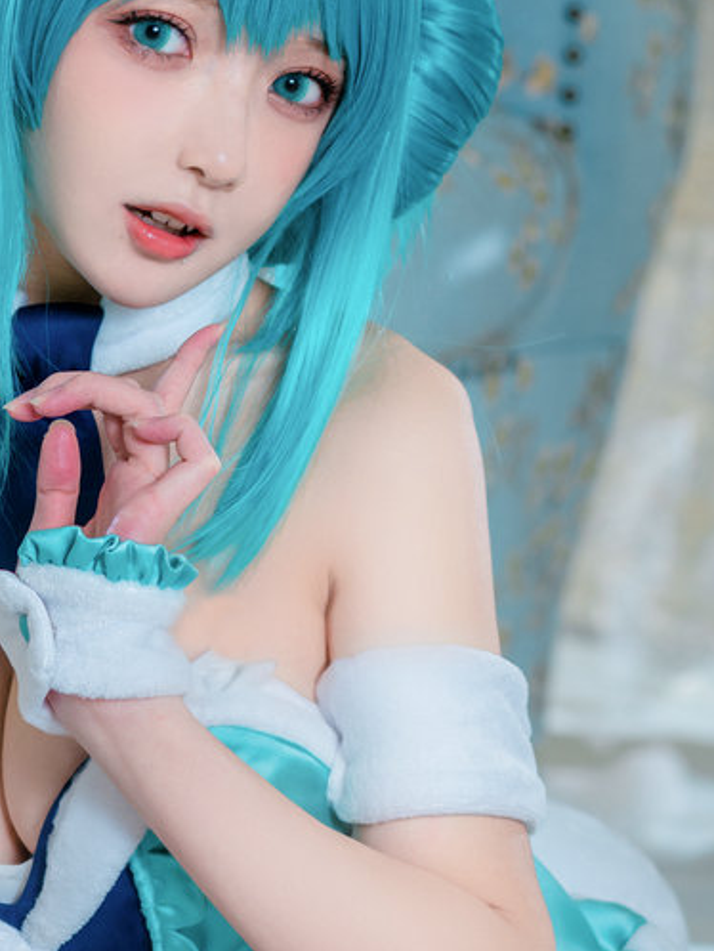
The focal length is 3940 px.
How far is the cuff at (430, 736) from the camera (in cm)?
169.0
